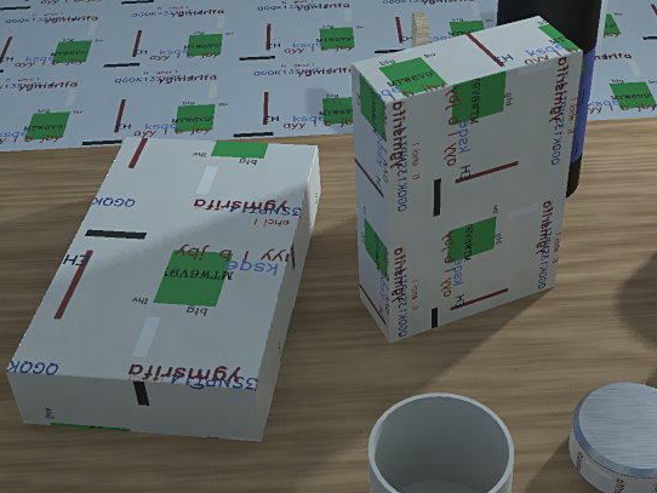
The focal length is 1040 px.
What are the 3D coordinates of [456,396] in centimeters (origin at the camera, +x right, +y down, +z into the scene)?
(8.3, 9.8, 67.9)

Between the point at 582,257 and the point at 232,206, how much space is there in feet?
1.022

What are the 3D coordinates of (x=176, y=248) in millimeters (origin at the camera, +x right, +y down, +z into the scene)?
(-125, 2, 857)

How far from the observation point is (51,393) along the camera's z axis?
30.39 inches

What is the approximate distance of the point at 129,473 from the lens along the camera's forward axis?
76.1 cm

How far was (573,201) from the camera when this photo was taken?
973 millimetres

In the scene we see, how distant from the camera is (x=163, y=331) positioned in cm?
78.5

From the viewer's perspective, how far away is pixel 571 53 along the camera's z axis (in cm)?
73.4

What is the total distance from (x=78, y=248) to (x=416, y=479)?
33.9 cm

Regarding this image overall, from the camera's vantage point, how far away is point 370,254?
825 mm

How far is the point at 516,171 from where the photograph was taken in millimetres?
783

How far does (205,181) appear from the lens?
92.7 centimetres

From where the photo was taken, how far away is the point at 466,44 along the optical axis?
750mm

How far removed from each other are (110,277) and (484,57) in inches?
13.45

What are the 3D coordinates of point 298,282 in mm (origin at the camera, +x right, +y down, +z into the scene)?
(-26, 31, 900)
